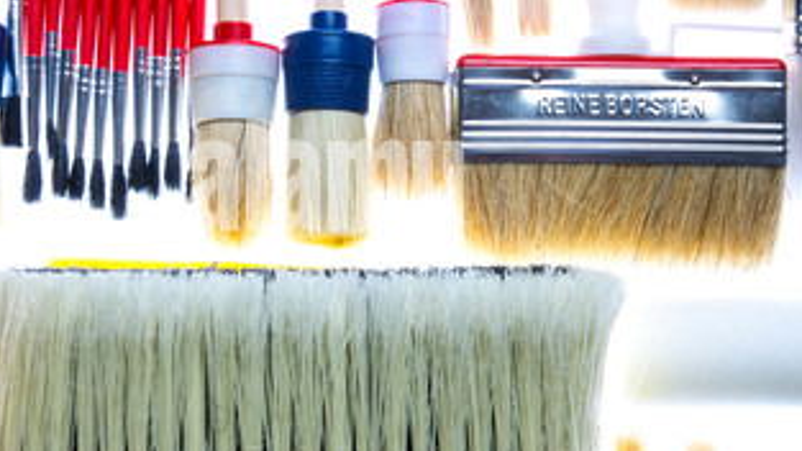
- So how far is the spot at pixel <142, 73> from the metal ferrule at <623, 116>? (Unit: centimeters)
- Around 16.7 centimeters.
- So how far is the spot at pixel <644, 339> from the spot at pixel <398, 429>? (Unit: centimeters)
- Around 9.4 centimeters.
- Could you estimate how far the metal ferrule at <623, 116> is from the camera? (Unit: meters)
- Around 0.630 meters.
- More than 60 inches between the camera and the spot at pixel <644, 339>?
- No.
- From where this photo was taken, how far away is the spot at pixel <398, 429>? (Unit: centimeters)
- Around 55.5 centimeters.
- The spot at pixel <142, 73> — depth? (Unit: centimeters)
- Around 64.8 centimeters.
